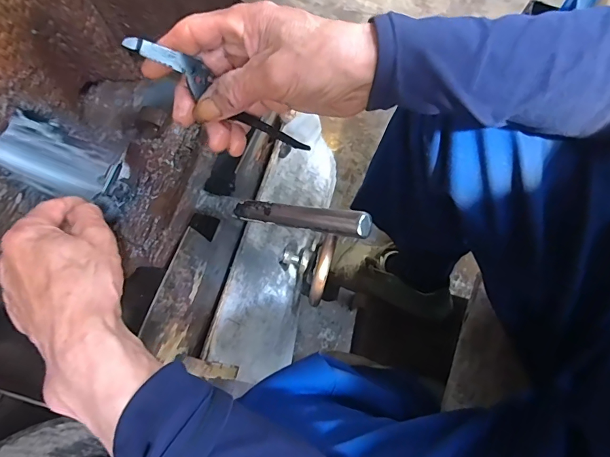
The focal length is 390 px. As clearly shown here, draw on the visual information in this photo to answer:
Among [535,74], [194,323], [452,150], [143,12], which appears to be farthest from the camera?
[143,12]

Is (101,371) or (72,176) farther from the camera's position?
(72,176)

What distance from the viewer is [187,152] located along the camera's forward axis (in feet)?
1.274

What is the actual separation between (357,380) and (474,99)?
243mm

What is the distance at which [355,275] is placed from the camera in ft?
2.361

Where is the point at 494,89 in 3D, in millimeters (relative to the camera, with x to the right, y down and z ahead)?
(125, -92, 255)

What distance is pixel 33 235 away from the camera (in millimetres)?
259

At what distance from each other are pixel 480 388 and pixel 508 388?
0.032 metres

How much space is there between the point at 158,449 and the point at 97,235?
147 mm

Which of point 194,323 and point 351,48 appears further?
point 194,323

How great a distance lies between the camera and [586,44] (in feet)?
0.790

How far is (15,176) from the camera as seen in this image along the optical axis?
422 mm

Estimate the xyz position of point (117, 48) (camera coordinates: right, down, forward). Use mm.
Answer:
(-253, -244, 529)

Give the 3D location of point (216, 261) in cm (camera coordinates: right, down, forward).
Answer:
(-9.4, 3.5, 41.8)

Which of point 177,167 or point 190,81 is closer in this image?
point 190,81

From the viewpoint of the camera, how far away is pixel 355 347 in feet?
3.026

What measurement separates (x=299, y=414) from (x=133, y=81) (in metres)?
0.531

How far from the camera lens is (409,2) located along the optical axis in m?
1.503

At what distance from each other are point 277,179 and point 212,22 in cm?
27.2

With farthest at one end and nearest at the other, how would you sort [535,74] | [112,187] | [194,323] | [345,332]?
1. [345,332]
2. [194,323]
3. [112,187]
4. [535,74]

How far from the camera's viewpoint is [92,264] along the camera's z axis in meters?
0.255

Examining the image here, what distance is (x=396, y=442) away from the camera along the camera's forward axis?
11.42 inches

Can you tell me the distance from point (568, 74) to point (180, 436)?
313 millimetres
